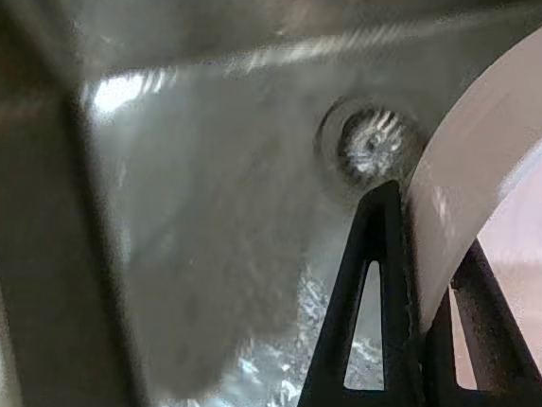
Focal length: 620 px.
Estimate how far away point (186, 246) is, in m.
0.490
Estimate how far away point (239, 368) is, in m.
0.470
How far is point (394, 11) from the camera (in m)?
0.531
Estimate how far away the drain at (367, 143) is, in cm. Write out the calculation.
Real size ≈ 9.4 cm
Opposite edges: (317, 155), (420, 131)
Size in the image = √((420 − 317)² + (155 − 131)²) = 106 px
Distance = focal length × real size ÷ size in the image = 620 × 9.4 ÷ 106 = 55.0 cm
